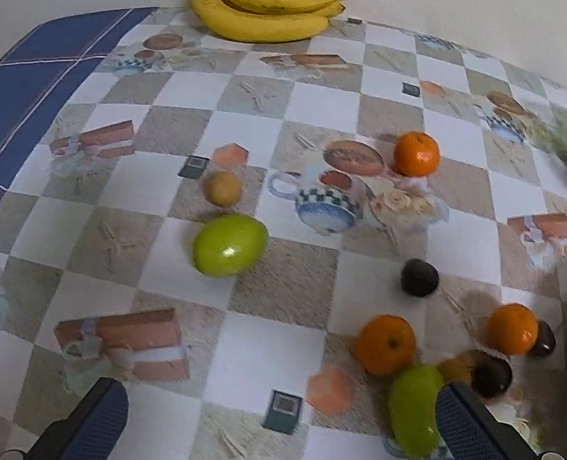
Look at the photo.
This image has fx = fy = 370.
**Question:** is the spot at (5, 309) closer than 10 cm to the camera
Answer yes or no.
**Answer:** no

**Question:** The spot at (561, 257) or the spot at (90, 320): which one is nearer the camera?
**Answer:** the spot at (90, 320)

**Question:** Say which is more distant from the camera: the spot at (60, 46) or the spot at (353, 282).
**Answer:** the spot at (60, 46)

**Question:** How far is it from the spot at (90, 320) over to the spot at (561, 257), in centimetres? Round it.
**Answer:** about 41 cm

**Question:** depth of the spot at (5, 105)
In centimetres, please. Round it.
**Answer:** about 33 cm

**Question:** Estimate the distance from the camera to the spot at (458, 181). In centimetres, please. Round it.
**Answer:** about 32 cm

